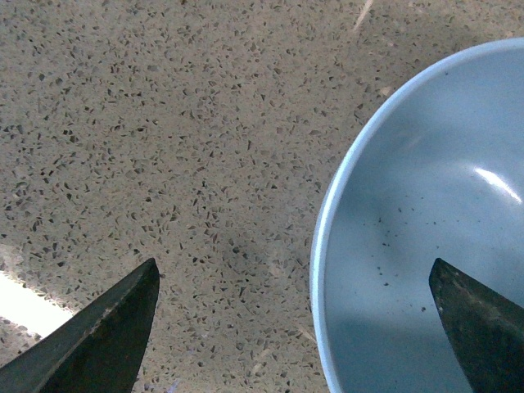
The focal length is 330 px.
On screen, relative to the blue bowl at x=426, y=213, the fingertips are lower.
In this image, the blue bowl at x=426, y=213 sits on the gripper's right.
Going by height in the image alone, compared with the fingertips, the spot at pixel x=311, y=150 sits higher.
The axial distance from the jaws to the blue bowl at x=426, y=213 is 42 mm.
